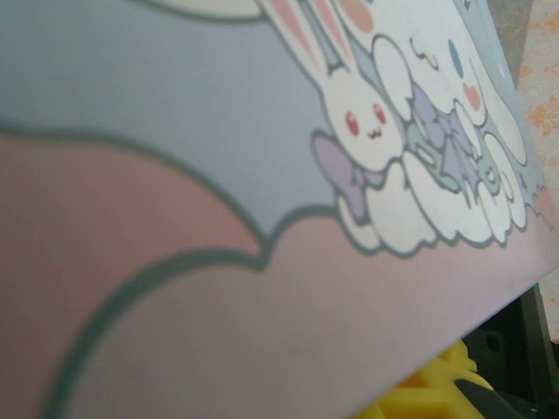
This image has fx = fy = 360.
What's the depth to the spot at pixel (166, 55)? (in centimeters) Leave out the unit.
Answer:
4.0
Distance of the spot at pixel (427, 383) from camera < 10 centimeters? (yes/no)
Answer:
Yes.
Which is farther out, the spot at pixel (203, 400) or the spot at pixel (527, 335)?
Answer:
spot at pixel (527, 335)
how far away is the spot at pixel (380, 229) from the camera in this shot
(in centimeters) Leave out the unit.
Answer:
5.8
